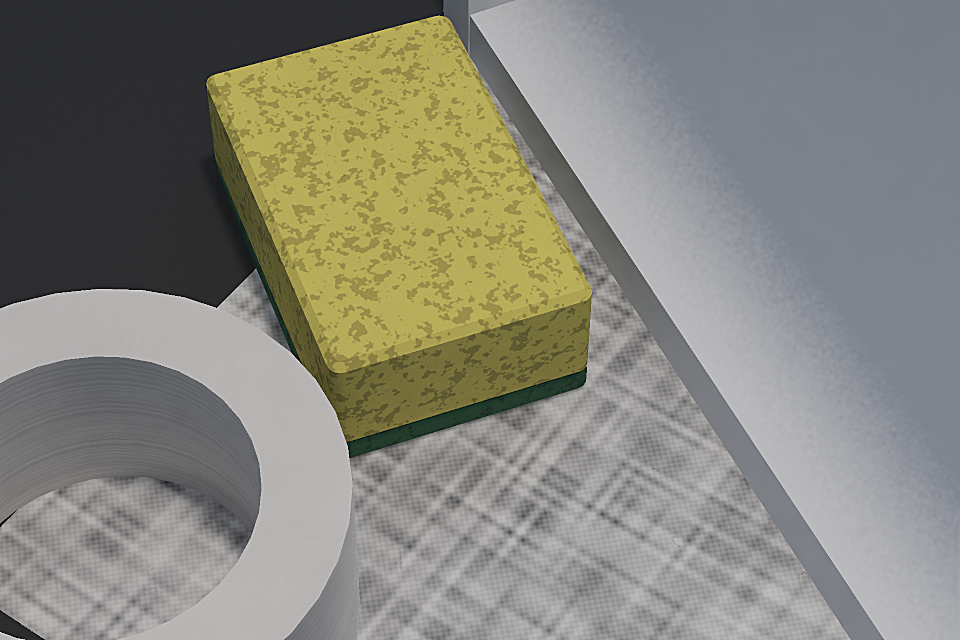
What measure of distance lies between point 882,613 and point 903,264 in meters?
0.104

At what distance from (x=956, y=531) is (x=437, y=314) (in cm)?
13.1

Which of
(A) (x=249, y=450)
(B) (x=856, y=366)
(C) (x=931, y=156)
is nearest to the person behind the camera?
(A) (x=249, y=450)

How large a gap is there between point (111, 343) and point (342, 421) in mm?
61

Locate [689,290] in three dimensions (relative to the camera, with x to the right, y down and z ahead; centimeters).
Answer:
(5.2, -0.7, 60.8)

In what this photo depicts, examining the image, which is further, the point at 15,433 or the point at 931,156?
the point at 931,156

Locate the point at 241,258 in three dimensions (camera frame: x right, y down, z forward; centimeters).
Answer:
(-6.2, -1.6, 63.6)

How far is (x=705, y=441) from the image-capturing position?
1.967ft

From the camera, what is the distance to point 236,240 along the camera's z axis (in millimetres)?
639

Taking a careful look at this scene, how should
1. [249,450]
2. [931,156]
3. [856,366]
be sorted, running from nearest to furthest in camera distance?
[249,450] < [856,366] < [931,156]

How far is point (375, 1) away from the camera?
695mm

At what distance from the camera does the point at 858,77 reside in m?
0.655

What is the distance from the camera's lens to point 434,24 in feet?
2.086

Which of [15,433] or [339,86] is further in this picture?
[339,86]

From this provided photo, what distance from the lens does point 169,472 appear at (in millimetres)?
588

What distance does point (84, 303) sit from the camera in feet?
1.851

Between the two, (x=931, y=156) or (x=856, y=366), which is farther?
(x=931, y=156)

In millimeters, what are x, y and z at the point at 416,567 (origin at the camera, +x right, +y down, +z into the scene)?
(-15, 59, 576)

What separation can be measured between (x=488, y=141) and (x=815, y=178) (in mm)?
88

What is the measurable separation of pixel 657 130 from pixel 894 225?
0.222 feet

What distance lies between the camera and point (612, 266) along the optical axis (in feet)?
2.067

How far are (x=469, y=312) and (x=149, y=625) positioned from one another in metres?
0.105

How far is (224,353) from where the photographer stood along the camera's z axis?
0.555m
